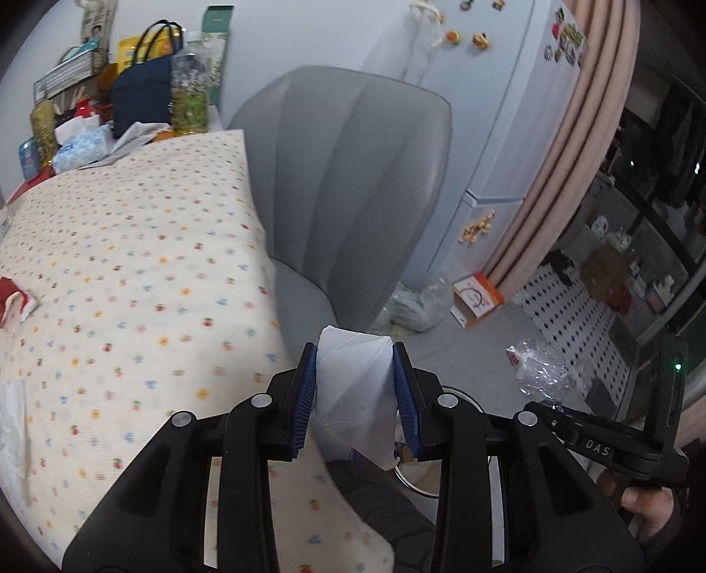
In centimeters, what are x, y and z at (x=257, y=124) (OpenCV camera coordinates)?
(-19.8, -32.7, 46.9)

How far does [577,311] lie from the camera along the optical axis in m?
1.502

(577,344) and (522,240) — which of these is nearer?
(522,240)

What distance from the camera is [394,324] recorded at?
1.058 metres

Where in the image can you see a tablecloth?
(133,264)

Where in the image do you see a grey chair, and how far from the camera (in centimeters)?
[353,176], 46.2 centimeters

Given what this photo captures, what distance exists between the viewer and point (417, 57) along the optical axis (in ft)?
2.412

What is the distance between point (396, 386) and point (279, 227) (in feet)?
1.815

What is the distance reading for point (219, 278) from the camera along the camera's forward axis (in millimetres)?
204

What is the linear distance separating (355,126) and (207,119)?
1.029 ft

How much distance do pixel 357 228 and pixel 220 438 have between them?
0.439 metres

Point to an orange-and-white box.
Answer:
(477, 299)

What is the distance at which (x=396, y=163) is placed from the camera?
39.6cm

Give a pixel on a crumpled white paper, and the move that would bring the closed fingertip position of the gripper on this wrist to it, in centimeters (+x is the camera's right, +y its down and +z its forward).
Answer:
(353,396), offset (0.1, 1.3, -2.5)

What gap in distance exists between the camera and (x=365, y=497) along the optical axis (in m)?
0.260

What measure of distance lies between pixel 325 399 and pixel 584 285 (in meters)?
2.722

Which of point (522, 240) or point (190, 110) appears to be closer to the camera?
point (190, 110)

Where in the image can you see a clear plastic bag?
[415,304]

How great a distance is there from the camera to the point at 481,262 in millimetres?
1243

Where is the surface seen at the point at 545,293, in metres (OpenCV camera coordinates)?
(1.340, 0.077, 1.544)

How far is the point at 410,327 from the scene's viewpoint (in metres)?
1.046

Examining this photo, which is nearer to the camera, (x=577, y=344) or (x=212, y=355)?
(x=212, y=355)
